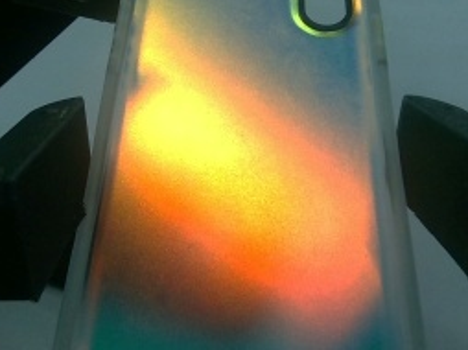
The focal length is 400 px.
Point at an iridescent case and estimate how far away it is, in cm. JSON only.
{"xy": [242, 251], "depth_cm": 8.5}
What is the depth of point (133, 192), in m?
0.09
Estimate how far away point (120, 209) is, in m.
0.09
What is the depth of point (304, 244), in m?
0.09
